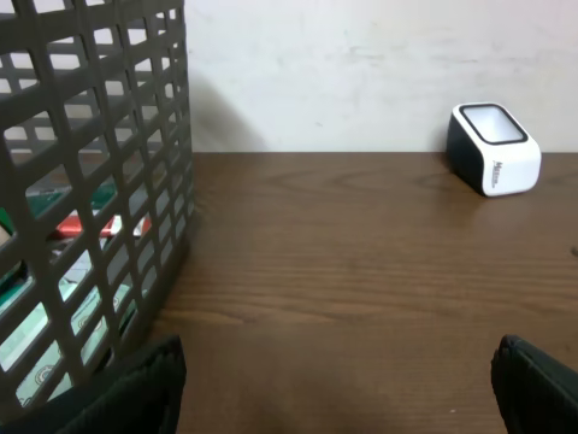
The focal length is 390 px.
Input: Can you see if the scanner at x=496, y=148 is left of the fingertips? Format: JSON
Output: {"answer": false}
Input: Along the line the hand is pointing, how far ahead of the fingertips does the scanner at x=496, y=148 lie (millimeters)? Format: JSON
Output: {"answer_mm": 399}
